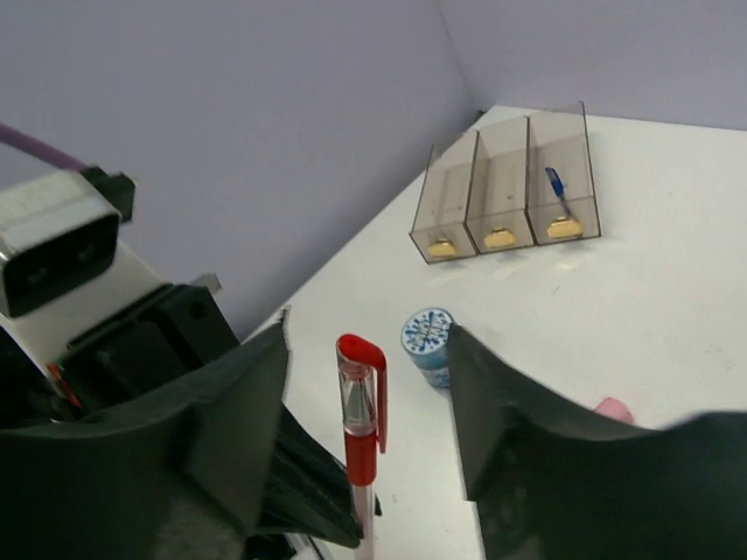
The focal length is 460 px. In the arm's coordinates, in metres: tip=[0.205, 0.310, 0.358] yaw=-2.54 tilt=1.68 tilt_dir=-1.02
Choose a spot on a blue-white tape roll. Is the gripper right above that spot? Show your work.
Blue-white tape roll: at (426, 329)
Spot straight below the gripper: below the image
Error right in the image ≈ -0.077 m
Error up in the image ≈ 0.231 m
Image right, in the arm's axes = (cos(yaw), sin(yaw)) = (cos(-2.54), sin(-2.54)) = (-0.824, -0.566)
Image up, in the arm's axes = (-sin(yaw), cos(yaw)) = (0.566, -0.824)
Move = error right * image right + error up * image up = -0.077 * (-0.824, -0.566) + 0.231 * (0.566, -0.824) = (0.194, -0.147) m
New position = tip + move = (0.205, 0.310) + (0.194, -0.147) = (0.399, 0.163) m
Length of the move = sqrt(0.194^2 + (-0.147)^2) = 0.243 m
Lined up (within 0.02 m)? 0.243 >= 0.02, so no
